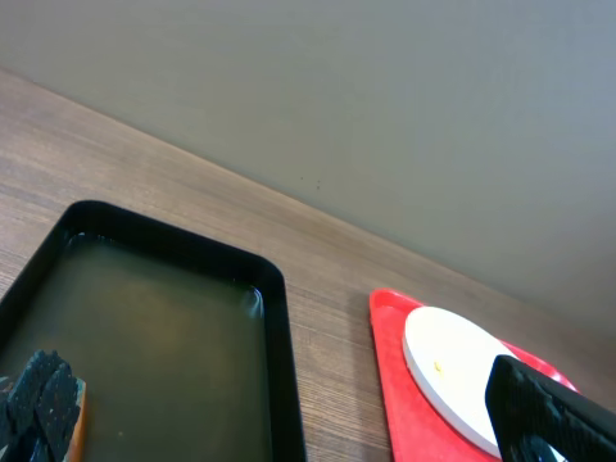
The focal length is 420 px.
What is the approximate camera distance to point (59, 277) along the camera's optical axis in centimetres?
29.1

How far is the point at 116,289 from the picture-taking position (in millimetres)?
308

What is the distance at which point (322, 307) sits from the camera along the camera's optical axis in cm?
43.5

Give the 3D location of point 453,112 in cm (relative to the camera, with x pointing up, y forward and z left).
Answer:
(16.4, 58.9, -20.1)

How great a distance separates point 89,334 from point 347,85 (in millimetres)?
443

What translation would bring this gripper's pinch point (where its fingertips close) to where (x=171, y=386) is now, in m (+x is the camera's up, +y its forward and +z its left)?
(-0.068, 0.172, 0.083)

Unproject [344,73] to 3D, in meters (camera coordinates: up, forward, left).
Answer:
(0.208, 0.554, -0.048)

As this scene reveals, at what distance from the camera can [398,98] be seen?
0.575 meters

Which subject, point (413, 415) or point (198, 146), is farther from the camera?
point (198, 146)

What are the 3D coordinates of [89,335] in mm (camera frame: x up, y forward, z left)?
(-70, 266, 145)

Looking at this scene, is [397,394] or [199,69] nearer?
[397,394]

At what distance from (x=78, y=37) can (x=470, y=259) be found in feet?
2.189

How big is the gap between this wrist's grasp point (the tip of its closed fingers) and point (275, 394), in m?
0.210

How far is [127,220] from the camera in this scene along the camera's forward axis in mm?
333

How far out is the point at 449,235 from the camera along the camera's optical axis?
0.690 metres

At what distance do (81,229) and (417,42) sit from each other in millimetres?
456

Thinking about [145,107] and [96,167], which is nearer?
[96,167]

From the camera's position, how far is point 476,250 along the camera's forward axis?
2.319 feet

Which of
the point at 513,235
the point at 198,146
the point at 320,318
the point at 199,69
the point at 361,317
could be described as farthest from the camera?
the point at 513,235

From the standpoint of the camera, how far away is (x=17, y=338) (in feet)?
0.787

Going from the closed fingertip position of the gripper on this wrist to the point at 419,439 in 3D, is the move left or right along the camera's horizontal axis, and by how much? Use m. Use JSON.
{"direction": "right", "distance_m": 0.098}

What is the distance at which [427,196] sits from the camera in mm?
653

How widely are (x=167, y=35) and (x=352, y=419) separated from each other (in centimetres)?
48.6

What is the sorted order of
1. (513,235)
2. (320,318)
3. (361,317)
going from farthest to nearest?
(513,235) > (361,317) > (320,318)

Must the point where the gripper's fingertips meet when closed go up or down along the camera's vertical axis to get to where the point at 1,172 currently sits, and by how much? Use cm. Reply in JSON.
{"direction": "up", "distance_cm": 8.7}

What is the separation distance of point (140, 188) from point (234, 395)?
26.7 cm

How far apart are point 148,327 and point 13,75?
446 millimetres
